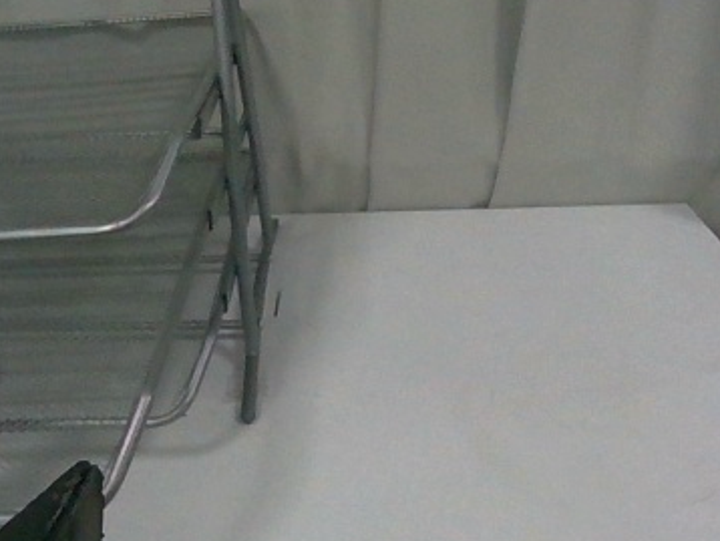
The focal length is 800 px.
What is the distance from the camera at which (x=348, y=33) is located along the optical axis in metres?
0.665

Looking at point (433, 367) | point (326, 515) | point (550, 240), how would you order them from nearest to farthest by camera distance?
point (326, 515)
point (433, 367)
point (550, 240)

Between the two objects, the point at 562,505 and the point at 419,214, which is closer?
the point at 562,505

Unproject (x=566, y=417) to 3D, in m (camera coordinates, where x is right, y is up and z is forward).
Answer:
(0.129, -0.093, 0.507)

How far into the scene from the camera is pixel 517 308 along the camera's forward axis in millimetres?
611

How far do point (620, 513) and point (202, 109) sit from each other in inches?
12.60

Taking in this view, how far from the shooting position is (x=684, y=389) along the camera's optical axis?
1.737 feet

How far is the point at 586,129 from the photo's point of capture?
0.709 metres

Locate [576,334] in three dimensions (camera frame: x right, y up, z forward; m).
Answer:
(0.156, -0.047, 0.582)

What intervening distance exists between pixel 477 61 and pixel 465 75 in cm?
1.5

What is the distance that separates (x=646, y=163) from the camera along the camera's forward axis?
0.731 meters

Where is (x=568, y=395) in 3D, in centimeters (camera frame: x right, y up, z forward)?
(13.5, -8.1, 52.4)

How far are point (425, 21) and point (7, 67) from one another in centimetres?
35.1

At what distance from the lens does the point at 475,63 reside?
675 millimetres

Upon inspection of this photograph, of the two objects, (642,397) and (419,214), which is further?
(419,214)

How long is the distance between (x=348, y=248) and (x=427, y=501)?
0.960 ft

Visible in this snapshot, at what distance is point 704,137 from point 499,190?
185 mm

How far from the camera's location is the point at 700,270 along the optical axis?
65.8 cm

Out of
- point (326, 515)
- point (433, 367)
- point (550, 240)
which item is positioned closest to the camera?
point (326, 515)

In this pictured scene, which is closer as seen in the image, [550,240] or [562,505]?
[562,505]

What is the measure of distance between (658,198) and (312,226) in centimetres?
32.2

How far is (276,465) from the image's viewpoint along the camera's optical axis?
1.544 ft

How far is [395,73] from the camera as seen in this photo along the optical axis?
26.65 inches
